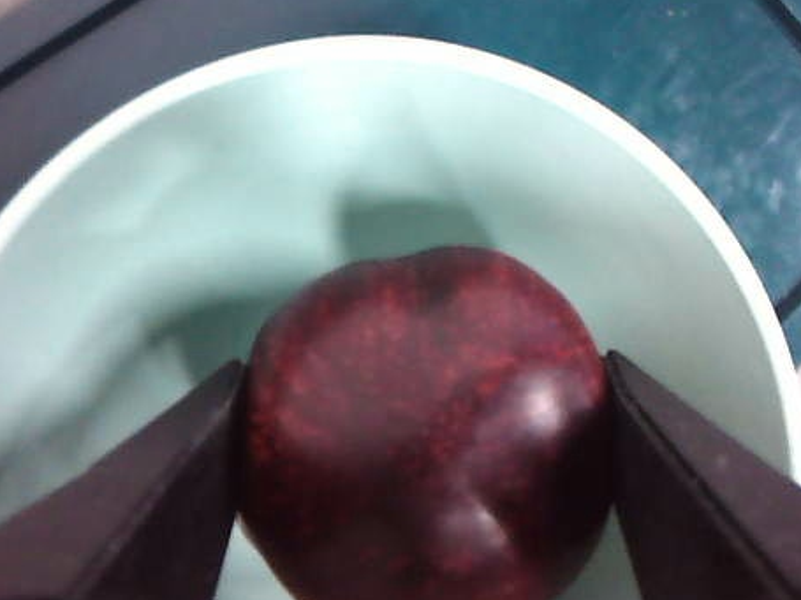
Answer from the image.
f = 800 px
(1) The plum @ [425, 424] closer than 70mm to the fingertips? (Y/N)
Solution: Y.
